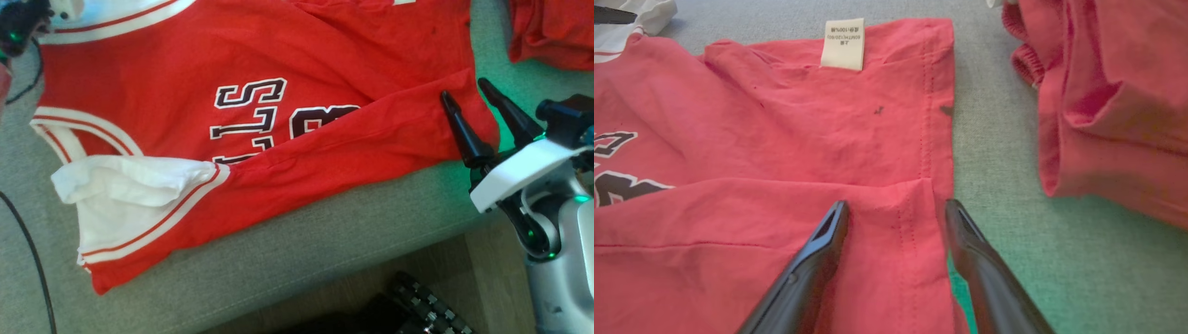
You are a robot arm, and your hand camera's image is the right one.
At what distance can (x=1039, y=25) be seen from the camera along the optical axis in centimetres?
11.1

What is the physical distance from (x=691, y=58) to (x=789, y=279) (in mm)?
182

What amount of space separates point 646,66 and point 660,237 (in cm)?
14.2

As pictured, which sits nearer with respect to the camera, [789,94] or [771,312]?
[771,312]

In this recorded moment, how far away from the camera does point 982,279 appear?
6.9 centimetres

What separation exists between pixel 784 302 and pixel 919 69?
13.6 centimetres

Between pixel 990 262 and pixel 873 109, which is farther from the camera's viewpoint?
pixel 873 109

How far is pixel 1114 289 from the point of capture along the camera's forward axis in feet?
0.312

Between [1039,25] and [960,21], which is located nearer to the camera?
[1039,25]

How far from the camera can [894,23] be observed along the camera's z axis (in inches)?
6.62

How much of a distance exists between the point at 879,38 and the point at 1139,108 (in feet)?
0.467

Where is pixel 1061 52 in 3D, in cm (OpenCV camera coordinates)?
(7.5, -5.0, 10.6)

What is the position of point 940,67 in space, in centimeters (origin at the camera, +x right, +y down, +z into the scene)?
(2.9, -5.9, 14.7)

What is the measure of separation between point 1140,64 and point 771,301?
5.22 inches

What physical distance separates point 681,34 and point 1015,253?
318 mm

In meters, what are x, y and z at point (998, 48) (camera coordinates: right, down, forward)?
(0.073, -0.081, 0.169)

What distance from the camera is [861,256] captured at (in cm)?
9.8

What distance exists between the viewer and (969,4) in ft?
0.660

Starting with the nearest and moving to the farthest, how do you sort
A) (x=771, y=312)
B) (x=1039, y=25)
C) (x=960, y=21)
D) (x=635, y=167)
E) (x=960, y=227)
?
1. (x=771, y=312)
2. (x=960, y=227)
3. (x=1039, y=25)
4. (x=635, y=167)
5. (x=960, y=21)

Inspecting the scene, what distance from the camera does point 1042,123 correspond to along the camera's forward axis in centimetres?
10.9

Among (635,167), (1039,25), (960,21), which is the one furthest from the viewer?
(960,21)

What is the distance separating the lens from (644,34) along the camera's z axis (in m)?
0.211

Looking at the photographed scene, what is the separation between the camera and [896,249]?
9.9 cm
